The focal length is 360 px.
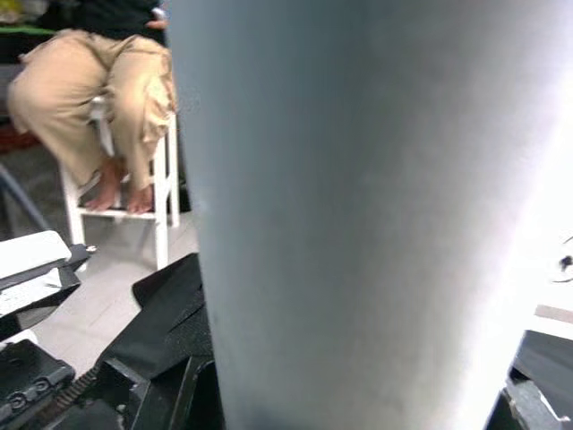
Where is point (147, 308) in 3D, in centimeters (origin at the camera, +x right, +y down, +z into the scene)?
(-10.5, 7.5, 27.2)

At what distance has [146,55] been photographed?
114.8 cm

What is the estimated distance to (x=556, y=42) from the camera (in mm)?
35

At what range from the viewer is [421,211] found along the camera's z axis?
0.041 meters

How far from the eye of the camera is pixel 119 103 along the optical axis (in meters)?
1.019

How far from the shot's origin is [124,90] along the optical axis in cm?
103.2

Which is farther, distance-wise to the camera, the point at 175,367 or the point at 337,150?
the point at 175,367

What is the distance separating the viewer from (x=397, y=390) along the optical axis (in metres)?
0.059

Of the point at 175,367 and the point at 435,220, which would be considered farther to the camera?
the point at 175,367

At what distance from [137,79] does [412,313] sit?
3.878 feet

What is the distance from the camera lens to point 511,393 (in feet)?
0.217

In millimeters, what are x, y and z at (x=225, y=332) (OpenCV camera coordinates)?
(-12, 24, 71)

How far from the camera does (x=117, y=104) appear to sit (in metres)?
1.021

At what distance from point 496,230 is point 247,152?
0.110ft

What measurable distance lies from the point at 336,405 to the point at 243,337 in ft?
0.075

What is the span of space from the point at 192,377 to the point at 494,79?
0.227 feet

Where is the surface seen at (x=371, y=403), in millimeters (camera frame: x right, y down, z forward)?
(14, 33, 61)

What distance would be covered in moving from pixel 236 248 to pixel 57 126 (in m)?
1.234

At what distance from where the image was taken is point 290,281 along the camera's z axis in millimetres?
56
